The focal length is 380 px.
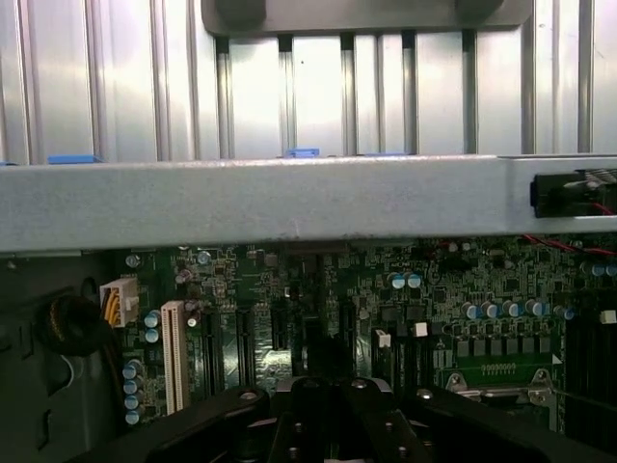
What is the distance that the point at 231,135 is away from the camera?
23.8cm

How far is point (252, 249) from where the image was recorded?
22.5 cm

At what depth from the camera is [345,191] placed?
0.08m

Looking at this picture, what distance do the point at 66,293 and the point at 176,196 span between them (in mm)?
149

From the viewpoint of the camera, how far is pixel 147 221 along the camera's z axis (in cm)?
7.3

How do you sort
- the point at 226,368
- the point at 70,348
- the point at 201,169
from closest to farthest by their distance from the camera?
the point at 201,169, the point at 70,348, the point at 226,368

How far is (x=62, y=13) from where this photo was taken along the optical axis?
0.756 feet

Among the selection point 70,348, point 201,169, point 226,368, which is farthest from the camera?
point 226,368

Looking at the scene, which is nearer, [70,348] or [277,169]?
[277,169]

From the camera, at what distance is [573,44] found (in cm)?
24.6

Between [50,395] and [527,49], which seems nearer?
[50,395]

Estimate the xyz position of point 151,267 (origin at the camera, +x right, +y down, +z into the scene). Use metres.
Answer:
(-0.092, 0.019, 0.223)

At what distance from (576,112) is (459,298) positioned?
14.8cm

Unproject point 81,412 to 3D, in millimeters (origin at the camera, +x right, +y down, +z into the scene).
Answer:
(-117, 91, 194)

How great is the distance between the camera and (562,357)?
0.779ft

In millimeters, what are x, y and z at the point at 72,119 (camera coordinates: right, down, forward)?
(-145, -72, 232)

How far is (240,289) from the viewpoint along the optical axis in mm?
226

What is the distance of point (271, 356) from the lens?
0.23m

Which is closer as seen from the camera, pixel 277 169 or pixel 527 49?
pixel 277 169

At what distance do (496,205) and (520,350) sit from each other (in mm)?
196

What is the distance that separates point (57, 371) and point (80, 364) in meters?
0.01

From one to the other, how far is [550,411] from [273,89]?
0.882 feet

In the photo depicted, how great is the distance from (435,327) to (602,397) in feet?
0.42
